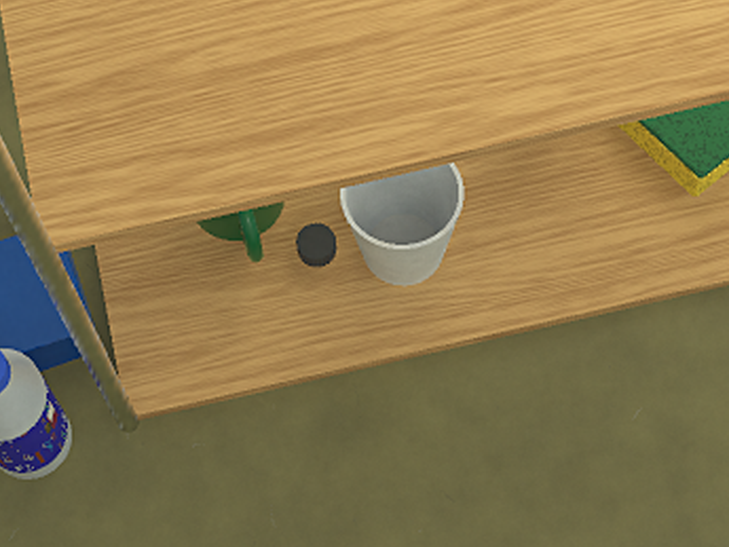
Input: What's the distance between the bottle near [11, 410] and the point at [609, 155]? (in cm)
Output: roughly 43.9cm
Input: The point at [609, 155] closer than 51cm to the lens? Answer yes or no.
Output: no
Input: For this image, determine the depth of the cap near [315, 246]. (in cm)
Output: roughly 111.2cm
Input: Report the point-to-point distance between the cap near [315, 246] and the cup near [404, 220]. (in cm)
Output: roughly 6.4cm
